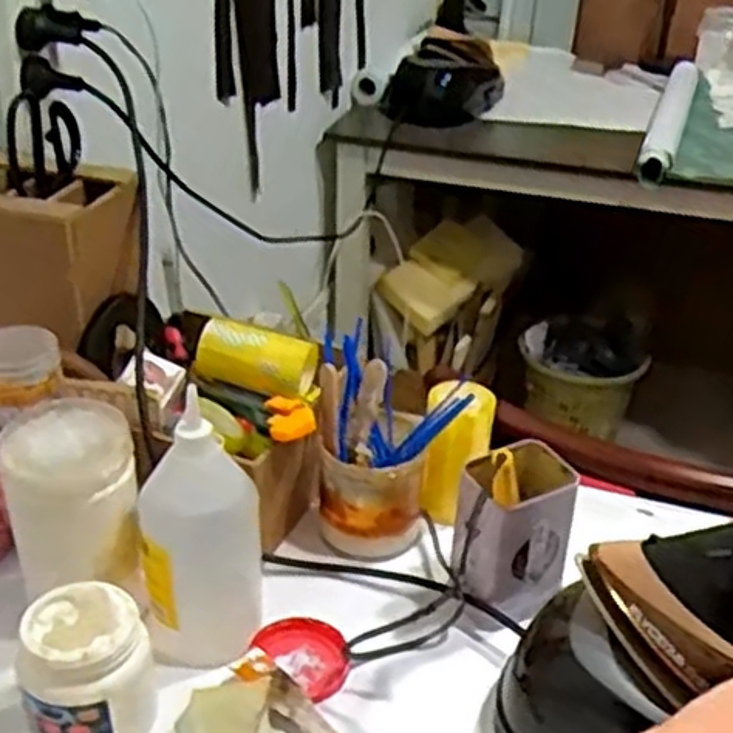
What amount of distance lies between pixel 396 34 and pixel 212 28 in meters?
0.769

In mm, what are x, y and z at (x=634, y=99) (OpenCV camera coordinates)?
(499, -493, 1908)

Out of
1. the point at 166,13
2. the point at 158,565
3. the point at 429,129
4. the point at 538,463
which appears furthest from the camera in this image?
the point at 429,129

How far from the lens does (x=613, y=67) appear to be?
209.9 cm

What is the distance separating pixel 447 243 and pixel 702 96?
0.528 m

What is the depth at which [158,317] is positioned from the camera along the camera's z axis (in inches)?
33.86

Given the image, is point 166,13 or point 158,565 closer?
point 158,565

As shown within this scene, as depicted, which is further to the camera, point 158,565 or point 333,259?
point 333,259

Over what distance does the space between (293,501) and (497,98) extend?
1.233 meters

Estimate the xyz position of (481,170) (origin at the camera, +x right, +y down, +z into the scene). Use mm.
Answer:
(180, -304, 1599)

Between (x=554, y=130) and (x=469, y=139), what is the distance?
0.518 ft

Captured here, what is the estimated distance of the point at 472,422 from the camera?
0.780 m

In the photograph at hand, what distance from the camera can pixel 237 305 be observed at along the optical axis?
64.09 inches

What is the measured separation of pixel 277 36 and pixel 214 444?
101.2cm

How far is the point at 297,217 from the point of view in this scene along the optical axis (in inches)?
67.09

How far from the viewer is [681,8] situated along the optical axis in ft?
6.861

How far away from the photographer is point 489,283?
76.04 inches

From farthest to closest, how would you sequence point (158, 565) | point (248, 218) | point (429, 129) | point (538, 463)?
point (429, 129)
point (248, 218)
point (538, 463)
point (158, 565)

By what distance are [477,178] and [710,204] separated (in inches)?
13.91

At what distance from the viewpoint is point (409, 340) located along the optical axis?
187.8 cm

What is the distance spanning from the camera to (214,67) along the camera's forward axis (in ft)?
4.426

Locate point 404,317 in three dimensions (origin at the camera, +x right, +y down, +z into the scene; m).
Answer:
(0.069, -0.087, 1.849)

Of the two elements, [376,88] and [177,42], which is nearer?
[177,42]
